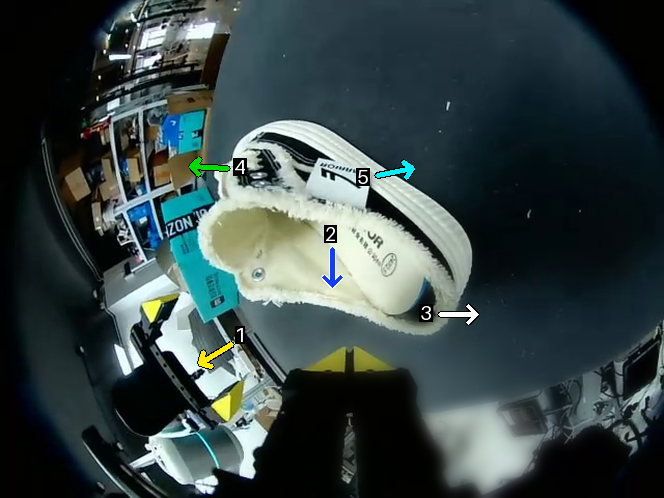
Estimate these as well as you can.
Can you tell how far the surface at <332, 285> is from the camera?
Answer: Approx. 155mm.
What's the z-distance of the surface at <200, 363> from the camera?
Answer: Approx. 2441mm.
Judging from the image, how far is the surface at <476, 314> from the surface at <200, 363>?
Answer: Approx. 3498mm.
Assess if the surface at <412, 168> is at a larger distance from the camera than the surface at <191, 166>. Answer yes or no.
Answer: No.
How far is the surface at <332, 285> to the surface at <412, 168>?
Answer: Approx. 100mm.
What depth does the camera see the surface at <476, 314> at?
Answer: Approx. 142mm.
